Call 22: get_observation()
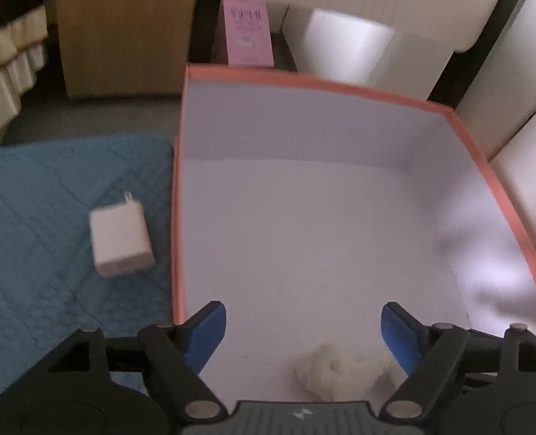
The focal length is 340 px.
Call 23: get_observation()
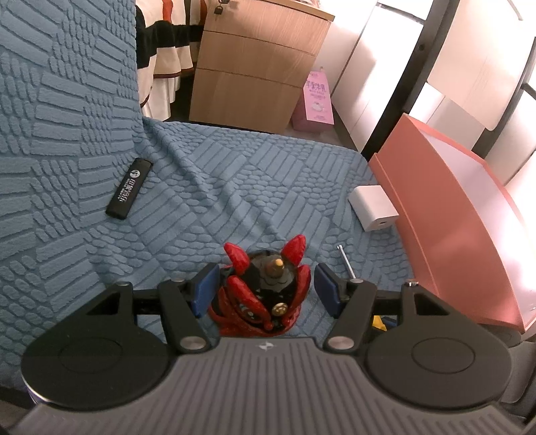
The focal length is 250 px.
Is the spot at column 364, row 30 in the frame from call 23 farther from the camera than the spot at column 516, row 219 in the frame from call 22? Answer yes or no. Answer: Yes
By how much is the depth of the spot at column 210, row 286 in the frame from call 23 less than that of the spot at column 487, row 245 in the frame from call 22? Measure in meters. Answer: 0.159 metres
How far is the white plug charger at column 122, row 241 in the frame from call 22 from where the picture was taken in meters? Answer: About 0.260 metres
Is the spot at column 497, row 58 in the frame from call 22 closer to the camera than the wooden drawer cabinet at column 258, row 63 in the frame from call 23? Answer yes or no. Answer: Yes
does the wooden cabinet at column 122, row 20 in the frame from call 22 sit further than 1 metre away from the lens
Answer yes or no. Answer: No
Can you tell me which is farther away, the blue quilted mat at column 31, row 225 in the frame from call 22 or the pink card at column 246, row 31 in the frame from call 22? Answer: The pink card
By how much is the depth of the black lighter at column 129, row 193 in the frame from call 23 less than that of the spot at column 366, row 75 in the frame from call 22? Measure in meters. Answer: 0.423 metres
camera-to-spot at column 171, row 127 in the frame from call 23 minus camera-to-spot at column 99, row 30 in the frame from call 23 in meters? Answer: About 0.173 metres
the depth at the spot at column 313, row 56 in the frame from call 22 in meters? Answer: About 0.921 metres
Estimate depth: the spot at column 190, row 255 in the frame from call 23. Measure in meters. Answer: About 0.221 metres
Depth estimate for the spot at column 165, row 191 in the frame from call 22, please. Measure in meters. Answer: About 0.327 metres
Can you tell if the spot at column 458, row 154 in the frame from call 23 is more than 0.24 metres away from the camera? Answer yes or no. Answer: Yes
